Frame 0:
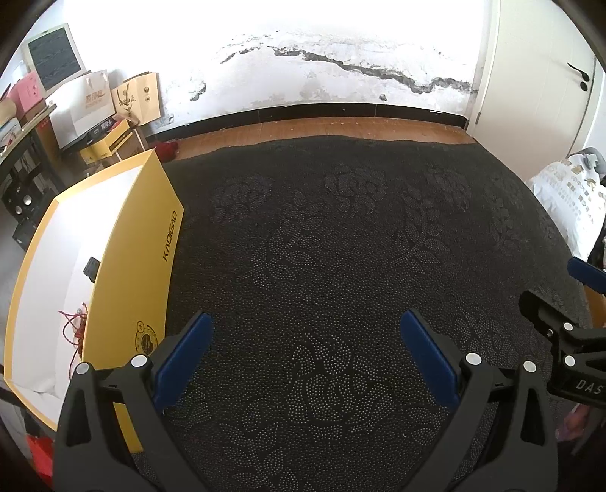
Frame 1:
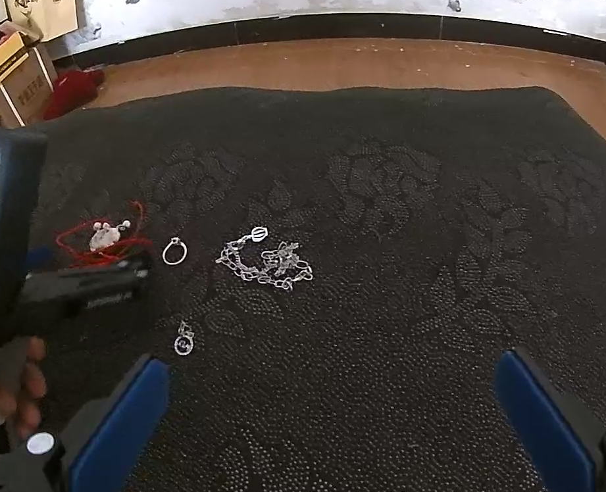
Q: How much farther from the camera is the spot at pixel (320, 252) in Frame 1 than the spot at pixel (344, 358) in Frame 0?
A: 3.5 inches
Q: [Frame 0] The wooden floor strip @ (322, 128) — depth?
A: about 51.2 inches
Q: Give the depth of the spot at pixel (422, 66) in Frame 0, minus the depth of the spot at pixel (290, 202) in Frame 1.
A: 29.7 inches
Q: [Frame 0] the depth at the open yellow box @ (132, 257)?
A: about 6.6 inches
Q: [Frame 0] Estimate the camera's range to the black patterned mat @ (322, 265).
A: about 9.6 inches
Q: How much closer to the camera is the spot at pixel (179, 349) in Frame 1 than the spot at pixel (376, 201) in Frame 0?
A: 2.1 inches
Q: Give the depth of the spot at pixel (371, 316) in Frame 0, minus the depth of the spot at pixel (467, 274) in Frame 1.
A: -1.8 inches
